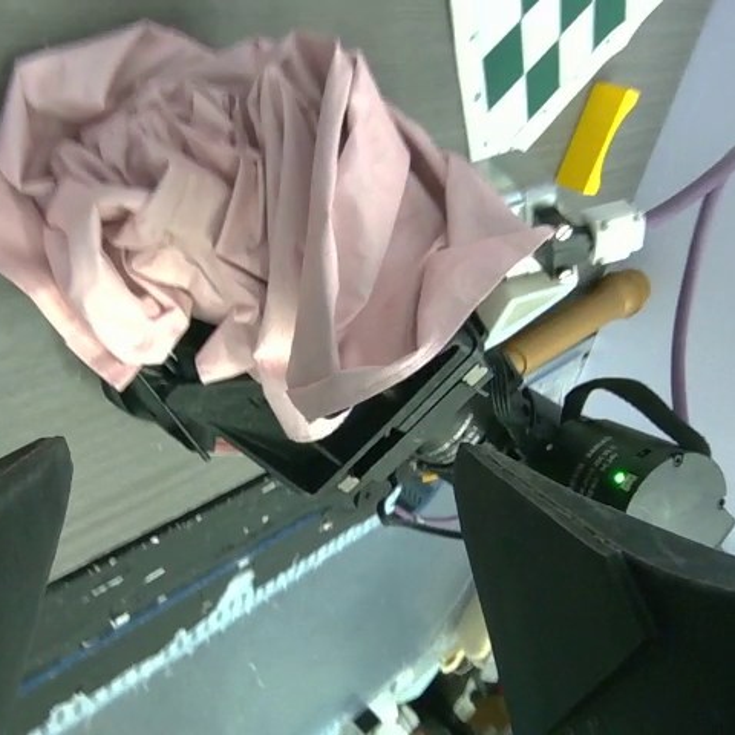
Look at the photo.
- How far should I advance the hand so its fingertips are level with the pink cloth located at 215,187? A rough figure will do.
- Around 9cm.
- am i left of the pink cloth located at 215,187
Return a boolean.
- False
